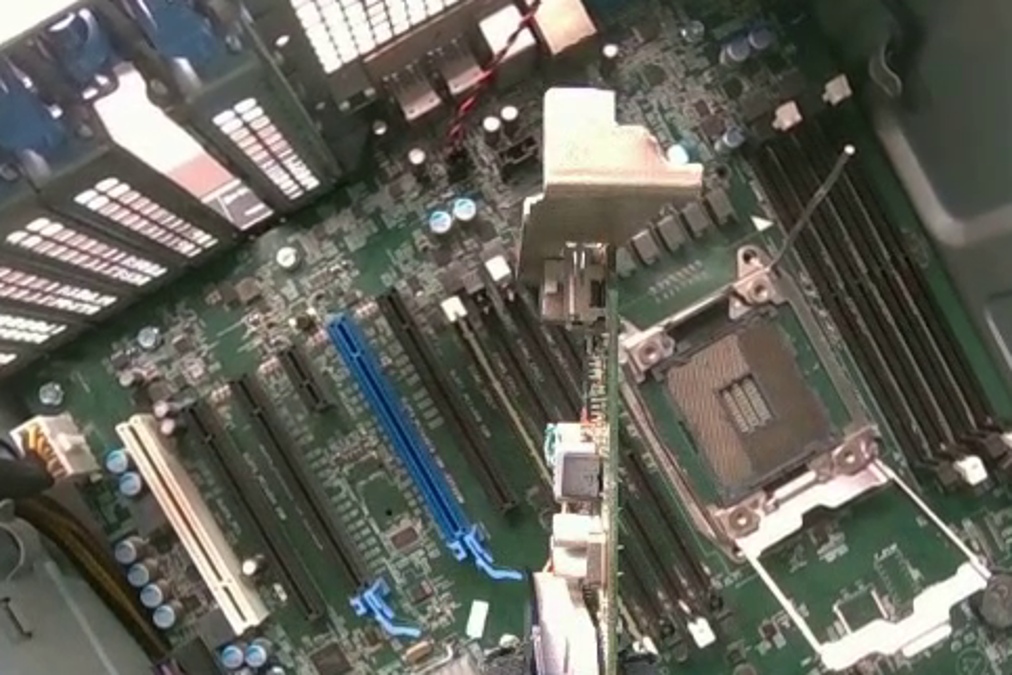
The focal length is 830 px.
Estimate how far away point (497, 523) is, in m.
0.31
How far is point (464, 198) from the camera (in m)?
0.30
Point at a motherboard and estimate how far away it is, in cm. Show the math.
Location: (323, 422)
Edge pixels: (217, 657), (933, 251)
Span in pixels = sqrt((933 - 217)^2 + (657 - 251)^2) = 823 px
True span: about 30.6 cm
Depth = focal length * true span / span in pixels = 830 * 30.6 / 823 = 30.9 cm
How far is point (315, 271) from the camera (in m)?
0.30
